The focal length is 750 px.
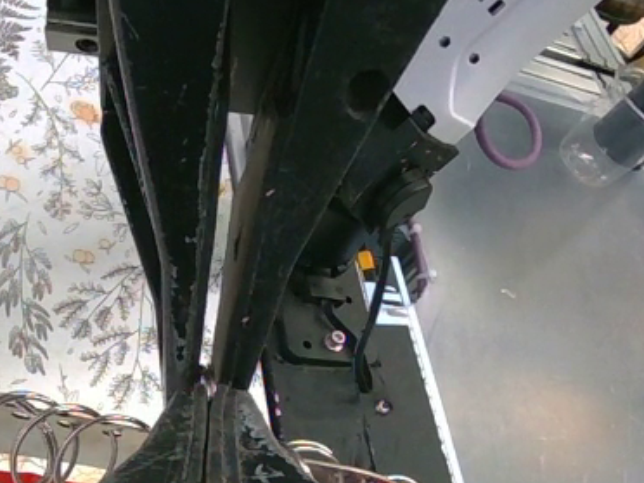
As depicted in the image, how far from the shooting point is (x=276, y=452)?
0.103 m

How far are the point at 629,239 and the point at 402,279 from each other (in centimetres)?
30.6

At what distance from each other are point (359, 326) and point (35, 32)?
1.072 feet

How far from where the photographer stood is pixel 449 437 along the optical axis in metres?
0.507

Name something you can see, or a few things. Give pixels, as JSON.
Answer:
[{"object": "keyring", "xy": [26, 444]}]

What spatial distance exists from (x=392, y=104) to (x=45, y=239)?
22.2 cm

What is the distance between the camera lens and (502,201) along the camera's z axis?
706 millimetres

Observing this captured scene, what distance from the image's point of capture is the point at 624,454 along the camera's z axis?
0.580m

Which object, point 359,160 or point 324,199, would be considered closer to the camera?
point 324,199

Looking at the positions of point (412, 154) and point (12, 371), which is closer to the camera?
point (12, 371)

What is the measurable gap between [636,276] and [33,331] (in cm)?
56.4

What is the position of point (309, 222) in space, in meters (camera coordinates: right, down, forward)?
(-0.003, -0.003, 0.140)

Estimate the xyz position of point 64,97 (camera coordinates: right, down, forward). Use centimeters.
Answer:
(-18.6, -10.4, 52.9)

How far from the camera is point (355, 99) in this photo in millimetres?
130

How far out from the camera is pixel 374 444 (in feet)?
1.545

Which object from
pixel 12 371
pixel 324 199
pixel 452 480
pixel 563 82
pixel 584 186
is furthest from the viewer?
pixel 563 82

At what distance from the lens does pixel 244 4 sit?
13.6cm

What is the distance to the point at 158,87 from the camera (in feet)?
0.388
